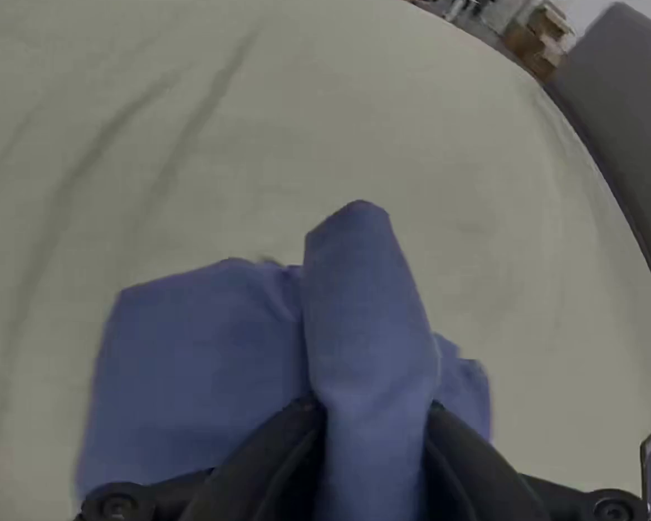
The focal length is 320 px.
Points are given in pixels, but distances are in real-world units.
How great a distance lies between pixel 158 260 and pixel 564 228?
1.696 ft

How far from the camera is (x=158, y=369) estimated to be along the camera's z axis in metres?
0.130

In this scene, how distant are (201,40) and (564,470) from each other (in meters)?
0.645

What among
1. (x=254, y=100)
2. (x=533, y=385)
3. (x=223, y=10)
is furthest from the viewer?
(x=223, y=10)

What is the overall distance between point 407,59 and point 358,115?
0.890ft

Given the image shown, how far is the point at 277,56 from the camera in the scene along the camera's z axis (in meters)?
0.358

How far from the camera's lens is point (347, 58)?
41.2 centimetres

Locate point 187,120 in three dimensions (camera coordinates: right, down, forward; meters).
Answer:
(-0.132, -0.128, 0.262)

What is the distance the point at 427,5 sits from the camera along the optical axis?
2.680 meters

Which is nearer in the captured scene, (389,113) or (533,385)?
(533,385)

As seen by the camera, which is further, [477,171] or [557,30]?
[557,30]

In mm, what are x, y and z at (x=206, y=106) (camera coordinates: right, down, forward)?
(-121, -148, 277)

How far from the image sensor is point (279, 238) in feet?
0.770

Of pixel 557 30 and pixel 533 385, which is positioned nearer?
pixel 533 385

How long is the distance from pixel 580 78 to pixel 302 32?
3.285 ft

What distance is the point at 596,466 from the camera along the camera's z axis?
0.691ft

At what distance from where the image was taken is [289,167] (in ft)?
0.887

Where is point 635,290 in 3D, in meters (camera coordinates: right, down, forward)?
(0.585, 0.064, 0.404)

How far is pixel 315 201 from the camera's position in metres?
0.261

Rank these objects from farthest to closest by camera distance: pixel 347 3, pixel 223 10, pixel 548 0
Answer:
pixel 548 0
pixel 347 3
pixel 223 10

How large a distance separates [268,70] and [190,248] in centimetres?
25.2

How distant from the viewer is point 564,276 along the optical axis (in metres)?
0.332

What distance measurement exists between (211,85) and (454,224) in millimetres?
297
